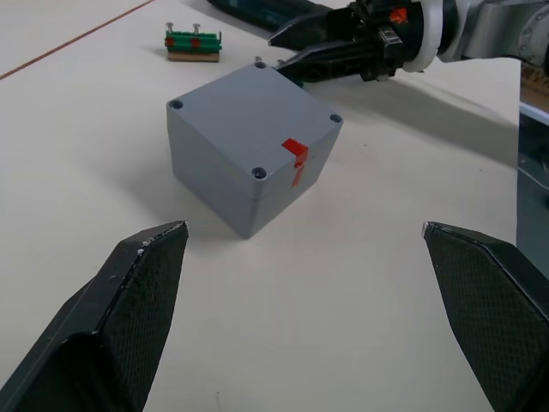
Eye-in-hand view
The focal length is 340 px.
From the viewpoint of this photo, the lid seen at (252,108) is 19.4 cm away.
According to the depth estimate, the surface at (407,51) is 25.9 cm from the camera.
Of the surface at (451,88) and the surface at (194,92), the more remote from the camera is the surface at (451,88).
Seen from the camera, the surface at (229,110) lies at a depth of 18.9 cm.
